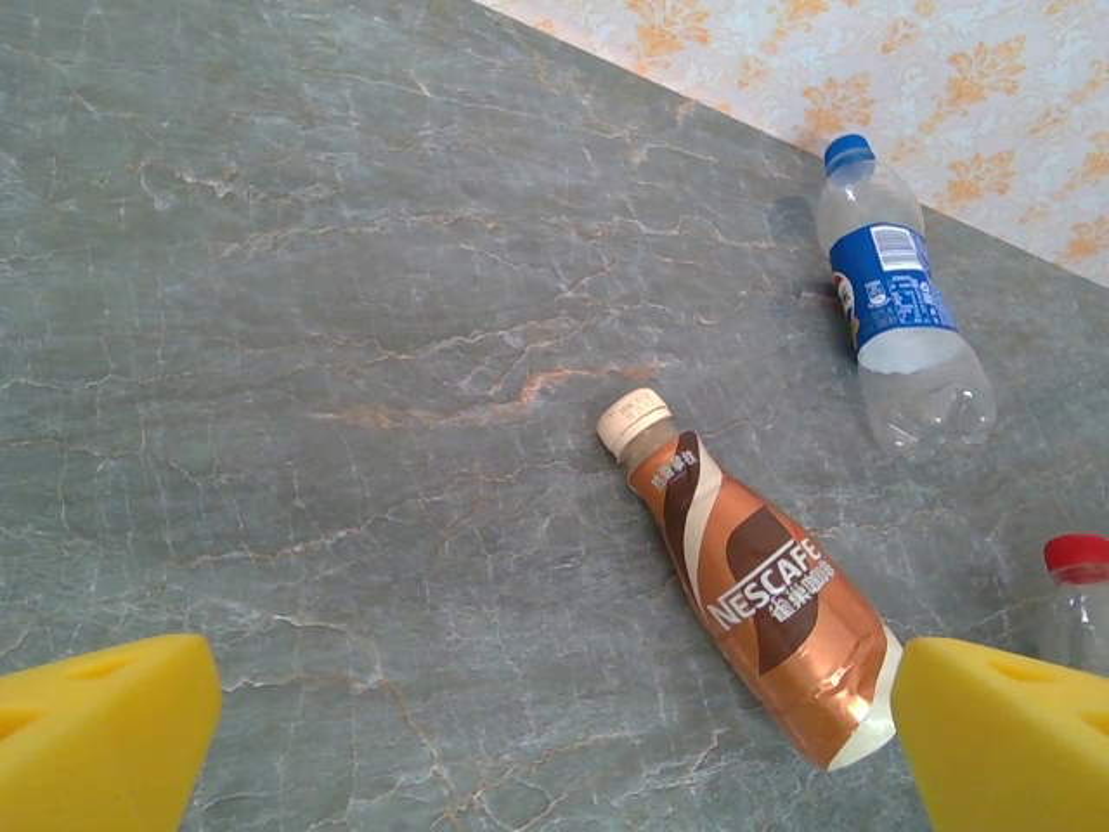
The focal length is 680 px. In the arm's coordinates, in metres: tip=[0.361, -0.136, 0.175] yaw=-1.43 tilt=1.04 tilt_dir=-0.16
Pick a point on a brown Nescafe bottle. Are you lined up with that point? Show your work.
Brown Nescafe bottle: at (763, 598)
Spot straight below the gripper: (344, 746)
Error right in the image ≈ 0.138 m
Error up in the image ≈ 0.050 m
Image right, in the arm's axes = (cos(yaw), sin(yaw)) = (cos(-1.43), sin(-1.43)) = (0.140, -0.990)
Image up, in the arm's axes = (-sin(yaw), cos(yaw)) = (0.990, 0.140)
Move = error right × image right + error up × image up = 0.138 × (0.140, -0.990) + 0.050 × (0.990, 0.140) = (0.069, -0.130) m
Target = tip + move = (0.361, -0.136) + (0.069, -0.130) = (0.430, -0.266) m
Length of the move = √(0.069² + (-0.130)²) = 0.147 m
Lined up (within 0.02 m)? 0.147 ≥ 0.02, so no
